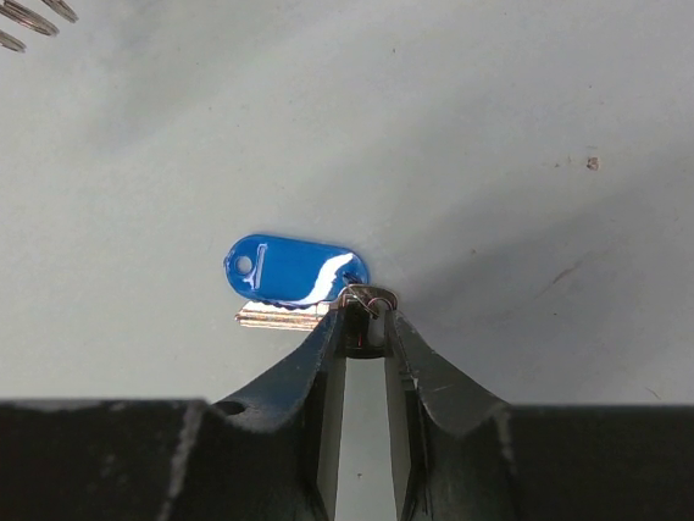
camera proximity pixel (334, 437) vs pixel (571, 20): Pixel (334, 437)
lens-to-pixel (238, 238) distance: 0.167 m
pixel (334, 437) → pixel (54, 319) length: 0.121 m
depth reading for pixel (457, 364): 0.156 m
